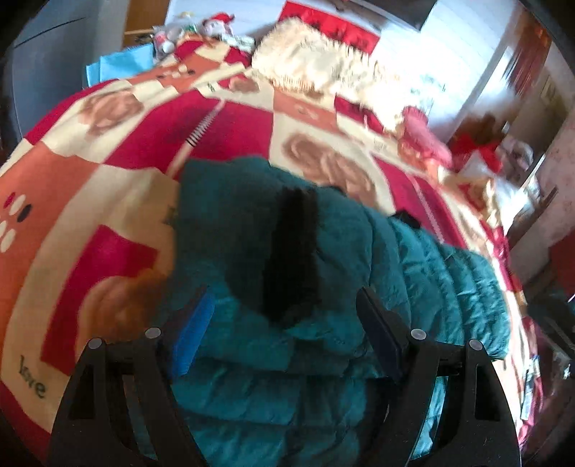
Prompt: How far does the patterned bed blanket @ [107, 187] lie from the point of view of this shot (m)? Digits only.
Response: 0.217

Prompt: Estimate how far from the lens the cream fringed pillow @ [316, 68] is. I need it in m. Digits only.
Response: 0.724

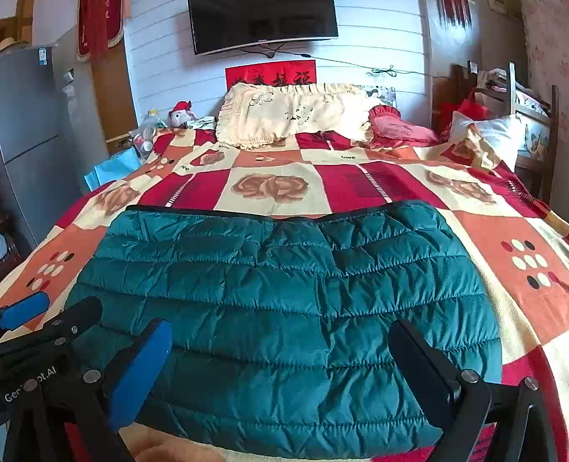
Prompt: How far does pixel [109, 243] lie from the point of view of this shot (m)? Digits only.
Response: 0.279

Prompt: Estimate how far from the lens pixel [428, 399] is. I need it in m. Digits only.
Response: 0.063

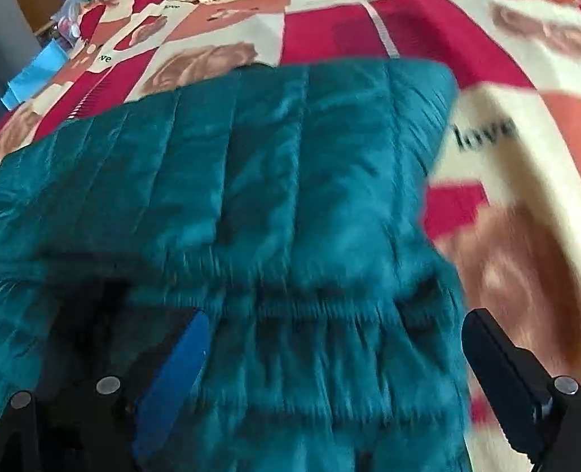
Prompt: How far does pixel [68, 184] lie from the point of view of this shot (m)? Digits only.
Response: 0.228

Prompt: Estimate how far from the lens pixel [321, 123] is. I need it in m. Digits only.
Response: 0.196

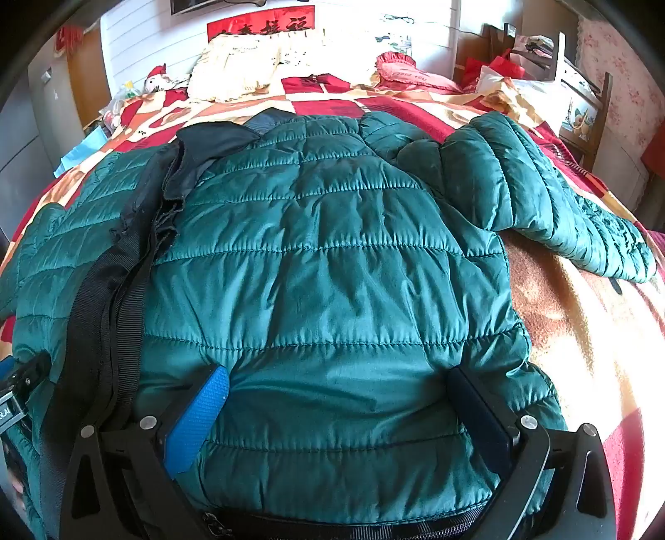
Prompt: How far does pixel [380, 234] lie from the point of view of this shot (m)? Digits only.
Response: 0.132

Prompt: Estimate how far from the lens pixel [377, 229] is. I need it in m. Digits only.
Response: 0.134

